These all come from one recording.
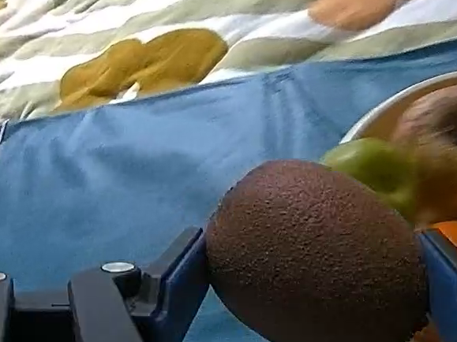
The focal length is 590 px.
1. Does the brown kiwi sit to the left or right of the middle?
right
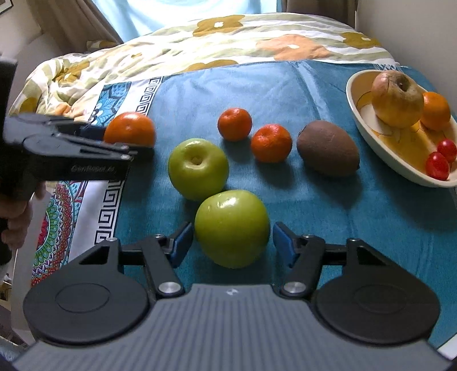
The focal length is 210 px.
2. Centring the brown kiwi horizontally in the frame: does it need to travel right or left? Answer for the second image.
left
